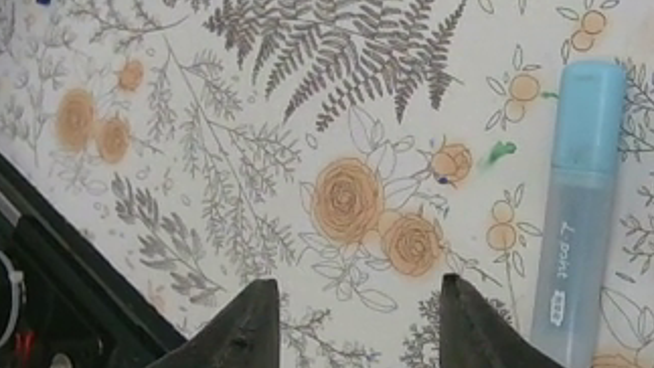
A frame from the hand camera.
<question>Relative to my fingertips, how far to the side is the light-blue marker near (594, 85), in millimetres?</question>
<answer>Right 82 millimetres.</answer>
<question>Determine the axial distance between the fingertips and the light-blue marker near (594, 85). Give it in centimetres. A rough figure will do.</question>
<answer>13 centimetres.</answer>
